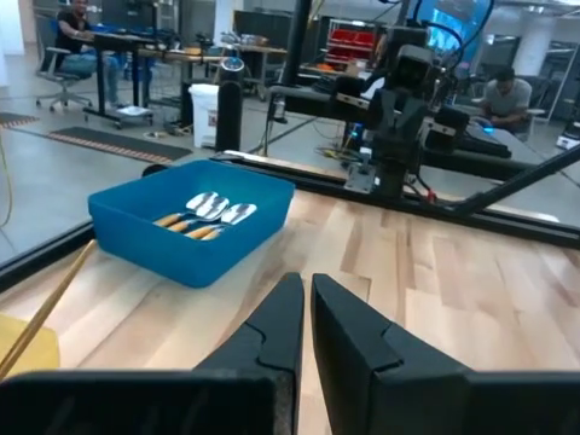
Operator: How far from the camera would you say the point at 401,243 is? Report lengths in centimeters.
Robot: About 63.2 cm.
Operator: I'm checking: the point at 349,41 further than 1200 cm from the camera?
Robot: no
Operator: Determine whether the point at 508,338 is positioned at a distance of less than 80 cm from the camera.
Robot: yes
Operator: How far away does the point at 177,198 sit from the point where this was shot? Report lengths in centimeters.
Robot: 62.3 cm or so.
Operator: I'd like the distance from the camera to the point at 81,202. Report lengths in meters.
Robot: I'd say 2.538 m.
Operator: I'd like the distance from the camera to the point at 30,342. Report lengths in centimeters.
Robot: Approximately 25.8 cm.
